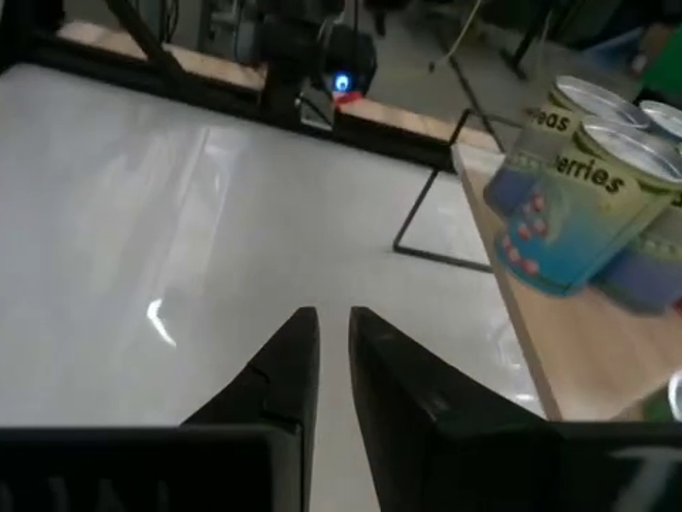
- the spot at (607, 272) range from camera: 13 inches
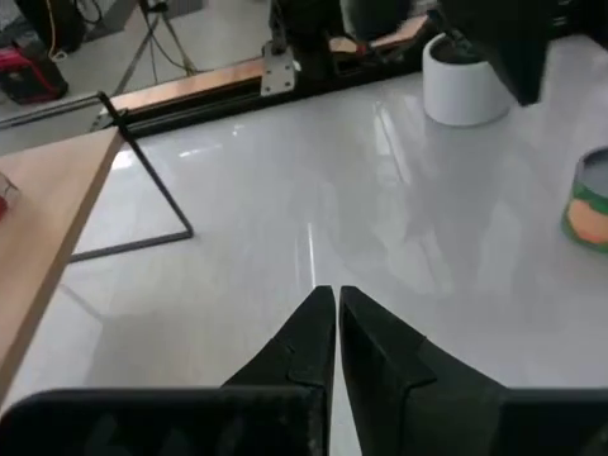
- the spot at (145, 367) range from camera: 14 inches
